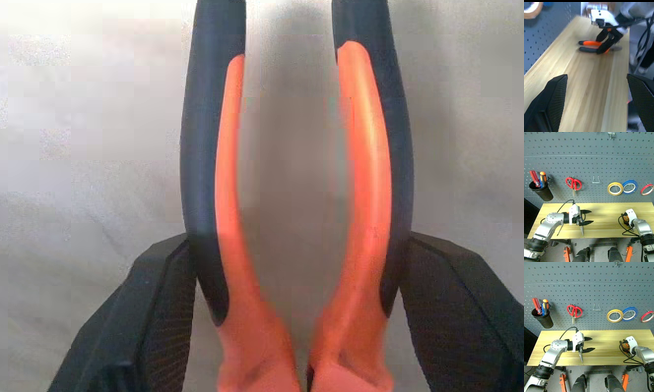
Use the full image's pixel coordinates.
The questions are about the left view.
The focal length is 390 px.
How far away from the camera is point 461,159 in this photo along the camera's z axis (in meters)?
0.12

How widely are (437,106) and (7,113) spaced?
12.9cm

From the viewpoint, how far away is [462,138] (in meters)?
0.12

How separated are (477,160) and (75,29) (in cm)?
12.7

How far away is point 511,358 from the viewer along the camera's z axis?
0.194ft

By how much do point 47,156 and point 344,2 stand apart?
9.6 centimetres

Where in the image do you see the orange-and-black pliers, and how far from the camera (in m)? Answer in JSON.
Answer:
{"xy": [368, 178], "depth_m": 0.081}

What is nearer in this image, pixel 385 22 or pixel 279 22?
pixel 385 22

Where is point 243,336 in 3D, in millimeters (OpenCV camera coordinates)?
(-4, 32, 86)

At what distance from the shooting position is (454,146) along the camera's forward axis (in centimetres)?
11.5

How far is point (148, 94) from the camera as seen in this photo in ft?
0.39

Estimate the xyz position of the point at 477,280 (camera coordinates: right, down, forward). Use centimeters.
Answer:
(3.9, 1.6, 7.0)

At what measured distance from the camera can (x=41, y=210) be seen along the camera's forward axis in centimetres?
12.0

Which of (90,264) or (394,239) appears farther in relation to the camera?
(90,264)

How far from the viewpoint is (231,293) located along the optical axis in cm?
8.3

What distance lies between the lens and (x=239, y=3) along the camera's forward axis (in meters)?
0.09

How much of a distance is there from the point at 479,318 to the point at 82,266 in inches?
4.30
